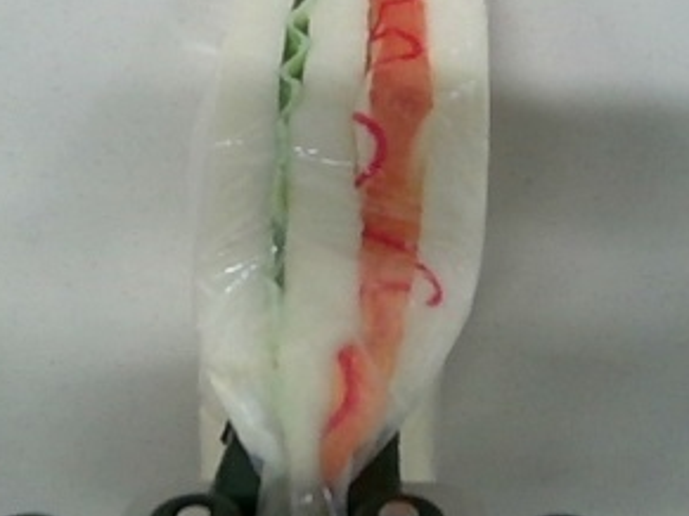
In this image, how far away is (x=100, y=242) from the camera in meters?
0.22

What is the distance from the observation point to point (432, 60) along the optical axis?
15.9 cm

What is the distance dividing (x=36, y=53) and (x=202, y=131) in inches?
1.59

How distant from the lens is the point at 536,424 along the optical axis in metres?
0.23

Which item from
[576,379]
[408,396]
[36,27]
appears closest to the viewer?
[408,396]

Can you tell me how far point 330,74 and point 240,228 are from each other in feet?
0.11

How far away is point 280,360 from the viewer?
0.14 meters

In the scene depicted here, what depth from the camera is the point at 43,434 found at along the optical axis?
23.8 cm

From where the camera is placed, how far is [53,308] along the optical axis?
8.91 inches

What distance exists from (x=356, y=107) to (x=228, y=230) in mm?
30

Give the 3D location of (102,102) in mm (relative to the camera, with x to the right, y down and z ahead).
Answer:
(-54, -35, 208)

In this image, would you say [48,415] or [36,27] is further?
[48,415]

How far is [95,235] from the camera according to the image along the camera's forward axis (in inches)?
8.64

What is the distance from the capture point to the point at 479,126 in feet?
0.50

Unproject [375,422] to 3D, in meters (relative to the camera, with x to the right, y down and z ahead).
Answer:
(0.005, 0.023, 0.134)

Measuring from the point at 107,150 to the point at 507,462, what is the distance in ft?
0.41

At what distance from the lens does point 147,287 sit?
0.22m

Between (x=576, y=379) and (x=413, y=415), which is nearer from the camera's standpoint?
(x=413, y=415)

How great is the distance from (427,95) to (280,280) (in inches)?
1.61

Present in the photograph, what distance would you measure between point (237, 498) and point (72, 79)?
115mm

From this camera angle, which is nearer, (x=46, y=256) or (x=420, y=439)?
(x=420, y=439)

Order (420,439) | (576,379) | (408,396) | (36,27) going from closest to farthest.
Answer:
(408,396) < (420,439) < (36,27) < (576,379)

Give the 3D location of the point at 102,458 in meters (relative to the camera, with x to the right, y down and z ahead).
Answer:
(-0.060, 0.049, 0.240)
